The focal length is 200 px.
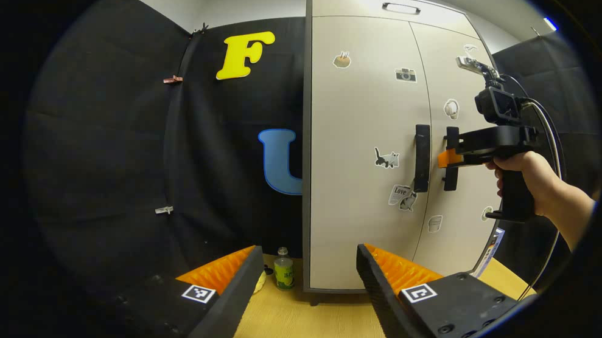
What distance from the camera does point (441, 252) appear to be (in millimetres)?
352

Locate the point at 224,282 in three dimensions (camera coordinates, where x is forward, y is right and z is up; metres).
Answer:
(0.091, -0.045, -0.077)

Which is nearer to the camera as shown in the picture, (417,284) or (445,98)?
(417,284)

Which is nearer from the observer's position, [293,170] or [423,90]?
[423,90]

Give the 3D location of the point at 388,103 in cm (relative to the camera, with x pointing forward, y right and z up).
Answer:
(34.2, 17.6, 14.7)

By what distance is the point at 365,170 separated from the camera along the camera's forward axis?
36.8 cm

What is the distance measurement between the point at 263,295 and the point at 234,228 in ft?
1.406

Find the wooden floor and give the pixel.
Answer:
(311, 331)

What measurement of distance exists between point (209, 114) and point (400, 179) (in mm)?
827

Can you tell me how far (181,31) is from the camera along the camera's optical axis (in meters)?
0.663

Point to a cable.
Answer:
(553, 138)

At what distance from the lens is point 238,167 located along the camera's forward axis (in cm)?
82.6

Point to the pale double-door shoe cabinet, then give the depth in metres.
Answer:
(366,118), 0.355 metres

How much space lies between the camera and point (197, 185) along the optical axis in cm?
84.6

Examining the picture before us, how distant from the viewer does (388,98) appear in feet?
1.116

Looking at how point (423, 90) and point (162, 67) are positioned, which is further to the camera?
point (162, 67)

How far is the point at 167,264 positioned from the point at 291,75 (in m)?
1.195

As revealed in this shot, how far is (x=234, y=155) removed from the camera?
2.691 feet

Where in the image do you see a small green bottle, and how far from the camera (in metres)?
(283,269), 0.539 metres

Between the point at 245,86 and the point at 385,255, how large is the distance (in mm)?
875

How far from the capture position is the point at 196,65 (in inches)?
30.20
